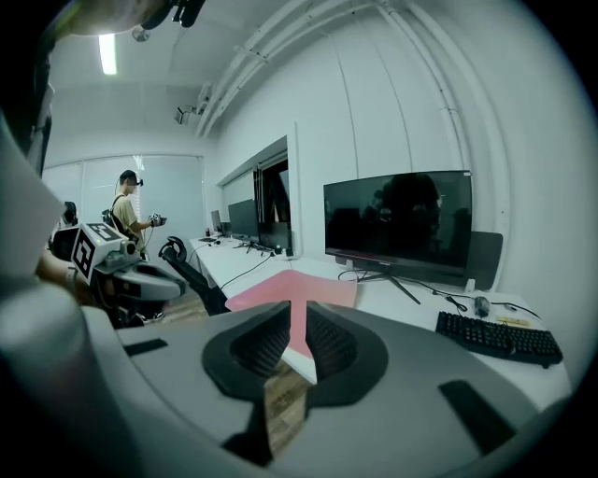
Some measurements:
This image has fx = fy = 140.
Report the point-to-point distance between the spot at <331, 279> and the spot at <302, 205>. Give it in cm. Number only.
63.4
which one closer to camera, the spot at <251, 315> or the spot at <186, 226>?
spot at <251, 315>
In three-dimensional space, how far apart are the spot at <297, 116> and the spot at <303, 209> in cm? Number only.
80.4
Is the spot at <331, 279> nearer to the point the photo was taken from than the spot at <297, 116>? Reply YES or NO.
YES
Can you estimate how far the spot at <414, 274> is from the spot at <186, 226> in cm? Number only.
313.1
